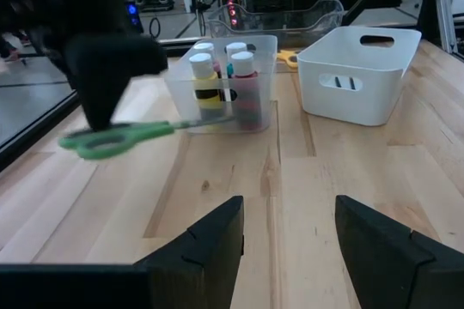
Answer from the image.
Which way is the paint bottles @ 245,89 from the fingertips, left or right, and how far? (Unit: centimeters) left 3.6 cm
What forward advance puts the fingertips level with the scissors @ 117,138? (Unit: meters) approx. 0.128 m
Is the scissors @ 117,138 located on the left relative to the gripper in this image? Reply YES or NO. YES
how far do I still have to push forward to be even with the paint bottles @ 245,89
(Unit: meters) approx. 0.257 m
